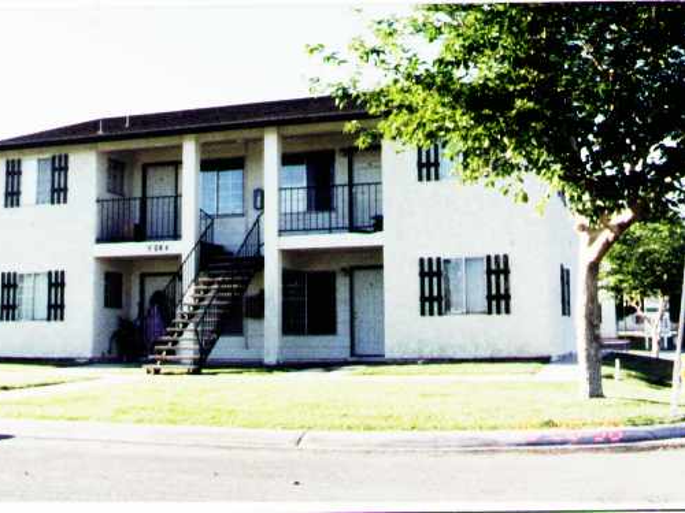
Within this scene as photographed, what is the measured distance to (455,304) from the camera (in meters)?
17.4

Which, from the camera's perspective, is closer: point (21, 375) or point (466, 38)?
point (466, 38)

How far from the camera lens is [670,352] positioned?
27.1 metres

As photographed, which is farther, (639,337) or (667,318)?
(639,337)

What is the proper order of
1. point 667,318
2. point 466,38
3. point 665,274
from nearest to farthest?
point 466,38
point 665,274
point 667,318

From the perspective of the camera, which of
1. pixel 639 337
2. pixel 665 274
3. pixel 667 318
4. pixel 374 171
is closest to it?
pixel 374 171

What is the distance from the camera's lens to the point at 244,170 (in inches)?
806

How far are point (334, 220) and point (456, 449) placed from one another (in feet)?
39.1

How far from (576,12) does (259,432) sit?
242 inches

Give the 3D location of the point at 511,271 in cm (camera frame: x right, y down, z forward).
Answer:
(367, 33, 1704)

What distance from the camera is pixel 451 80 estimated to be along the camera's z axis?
9735mm

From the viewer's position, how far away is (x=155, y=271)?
69.7 feet

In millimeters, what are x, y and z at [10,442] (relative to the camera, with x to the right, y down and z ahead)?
(-3751, 2104, 8910)

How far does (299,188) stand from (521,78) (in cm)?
1030

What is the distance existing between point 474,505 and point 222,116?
16.5 m

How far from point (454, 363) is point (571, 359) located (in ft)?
10.9

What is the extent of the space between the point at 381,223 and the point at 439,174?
1.77m

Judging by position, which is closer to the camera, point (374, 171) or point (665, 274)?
point (374, 171)

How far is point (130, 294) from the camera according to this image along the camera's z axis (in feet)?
70.2

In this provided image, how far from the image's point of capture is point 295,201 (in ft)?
65.4

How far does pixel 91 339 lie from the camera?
65.2 ft

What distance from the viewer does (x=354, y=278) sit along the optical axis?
19452 mm

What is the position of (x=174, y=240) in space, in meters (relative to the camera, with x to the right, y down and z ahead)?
(-4.25, -0.42, 19.98)
